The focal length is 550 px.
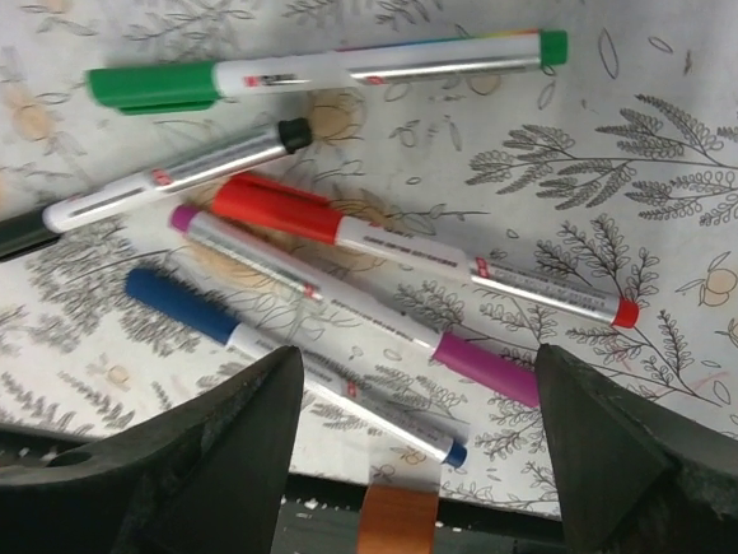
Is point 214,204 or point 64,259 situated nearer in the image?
point 214,204

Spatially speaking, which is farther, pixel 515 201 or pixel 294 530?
pixel 294 530

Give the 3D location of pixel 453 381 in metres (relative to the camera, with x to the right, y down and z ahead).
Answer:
(0.032, 0.039, 0.204)

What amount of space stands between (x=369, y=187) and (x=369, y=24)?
0.048 meters

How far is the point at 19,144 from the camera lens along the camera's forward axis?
20.2cm

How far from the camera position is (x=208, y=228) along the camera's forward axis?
19.0 centimetres

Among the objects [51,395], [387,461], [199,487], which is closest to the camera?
[199,487]

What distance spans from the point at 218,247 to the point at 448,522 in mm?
151

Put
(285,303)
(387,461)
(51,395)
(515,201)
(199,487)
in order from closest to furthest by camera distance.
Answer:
(199,487), (515,201), (285,303), (387,461), (51,395)

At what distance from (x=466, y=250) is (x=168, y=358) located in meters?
0.130

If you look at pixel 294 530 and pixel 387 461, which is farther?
pixel 294 530

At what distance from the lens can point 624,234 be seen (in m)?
0.167

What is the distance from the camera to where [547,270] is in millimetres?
178

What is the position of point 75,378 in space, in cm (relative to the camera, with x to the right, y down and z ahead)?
(-12.4, 4.4, 24.5)

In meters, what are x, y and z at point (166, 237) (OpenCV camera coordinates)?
(-0.072, -0.014, 0.205)

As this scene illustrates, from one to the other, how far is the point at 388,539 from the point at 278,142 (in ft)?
0.501

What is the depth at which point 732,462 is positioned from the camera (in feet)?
0.221

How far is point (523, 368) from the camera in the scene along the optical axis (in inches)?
7.46

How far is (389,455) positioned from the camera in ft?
0.741

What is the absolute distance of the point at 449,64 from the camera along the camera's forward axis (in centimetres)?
15.4

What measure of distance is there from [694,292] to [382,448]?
13.2cm

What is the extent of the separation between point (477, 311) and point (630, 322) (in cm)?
5.0

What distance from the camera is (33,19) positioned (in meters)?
0.182
